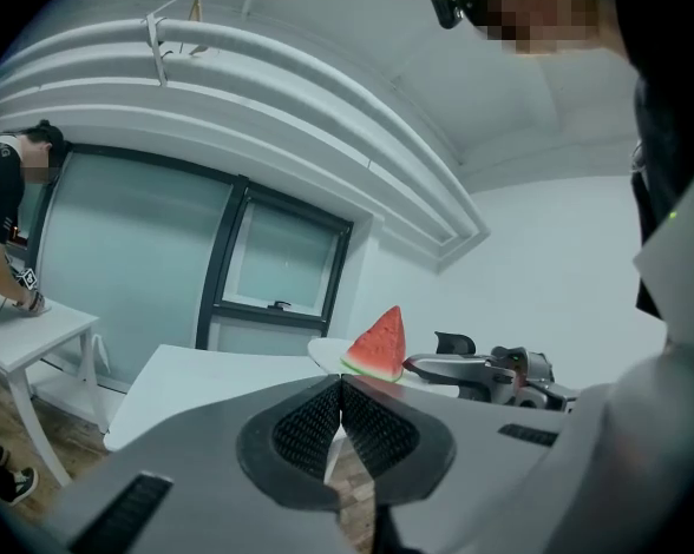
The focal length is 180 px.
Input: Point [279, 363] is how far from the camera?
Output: 81.6cm.
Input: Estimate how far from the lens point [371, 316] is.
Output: 136.8cm.
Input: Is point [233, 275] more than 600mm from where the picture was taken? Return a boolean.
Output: True
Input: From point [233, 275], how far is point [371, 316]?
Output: 105.8cm.
